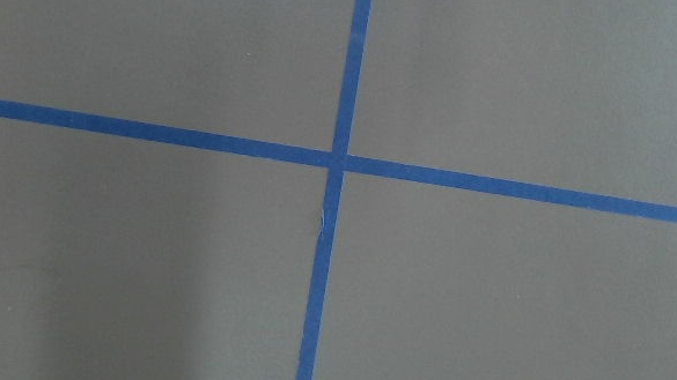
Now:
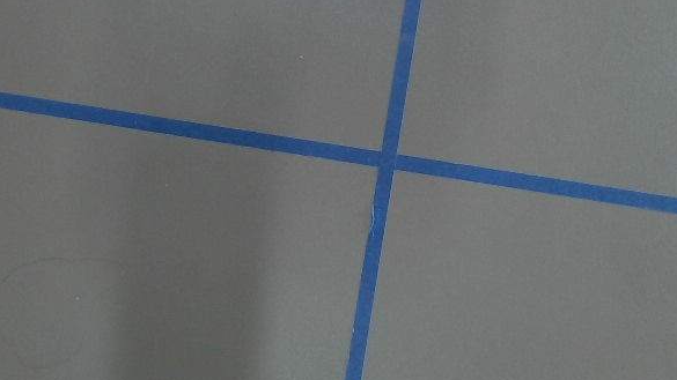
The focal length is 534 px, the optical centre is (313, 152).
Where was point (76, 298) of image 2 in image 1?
[7, 309]
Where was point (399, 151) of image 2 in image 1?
[349, 152]
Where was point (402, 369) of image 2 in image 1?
[351, 372]
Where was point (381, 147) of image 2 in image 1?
[331, 147]
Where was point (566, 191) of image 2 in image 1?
[513, 191]
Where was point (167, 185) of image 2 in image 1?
[105, 188]
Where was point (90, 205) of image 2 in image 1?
[22, 209]
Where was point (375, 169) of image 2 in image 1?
[325, 170]
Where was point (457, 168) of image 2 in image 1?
[407, 168]
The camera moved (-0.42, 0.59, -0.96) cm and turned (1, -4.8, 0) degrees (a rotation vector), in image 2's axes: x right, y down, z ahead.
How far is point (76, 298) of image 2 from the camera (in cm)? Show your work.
In image 1: (7, 309)
Lens distortion: small
Corrected for the turn = (7, 309) rotated by (-1, 4.8, 0) degrees = (62, 312)
Parallax in x = 62 - 76 = -14 px
Pixels from centre = 62 - 313 = -251 px
Depth = (focal length * move right - pixels from centre * move ahead) / parallax = (534 * (-0.42) - (-251) * (-0.96)) / (-14) = (-224.28 - 240.96) / (-14) = -465.24 / (-14) = 33.2 cm
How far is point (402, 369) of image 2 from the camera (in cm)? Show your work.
In image 1: (351, 372)
Lens distortion: small
Corrected for the turn = (351, 372) rotated by (-1, 4.8, 0) degrees = (397, 385)
Parallax in y = 385 - 369 = 16 px
Pixels from centre = 385 - 152 = 233 px
Depth = (focal length * move down - pixels from centre * move ahead) / parallax = (534 * 0.59 - 233 * (-0.96)) / 16 = (315.06 - (-223.68)) / 16 = 538.74 / 16 = 33.7 cm
